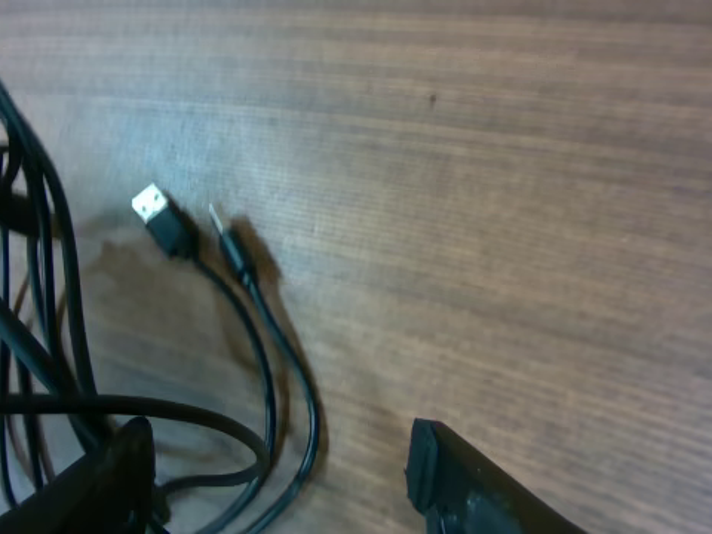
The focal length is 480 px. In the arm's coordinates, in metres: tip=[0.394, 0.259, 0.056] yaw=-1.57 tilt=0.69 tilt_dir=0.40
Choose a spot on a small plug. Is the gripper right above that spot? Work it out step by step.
Small plug: at (236, 254)
Going straight down, the gripper lands at: (351, 410)
Error right in the image ~ -0.038 m
Error up in the image ~ 0.053 m
Image right, in the arm's axes = (cos(yaw), sin(yaw)) = (cos(-1.57), sin(-1.57)) = (0.001, -1.000)
Image up, in the arm's axes = (-sin(yaw), cos(yaw)) = (1.000, 0.001)
Move = error right * image right + error up * image up = -0.038 * (0.001, -1.000) + 0.053 * (1.000, 0.001) = (0.053, 0.038) m
Goal = tip + move = (0.394, 0.259) + (0.053, 0.038) = (0.447, 0.297) m
Length of the move = sqrt(0.053**2 + 0.038**2) = 0.065 m
Lined up (within 0.02 m)? 0.065 >= 0.02, so no
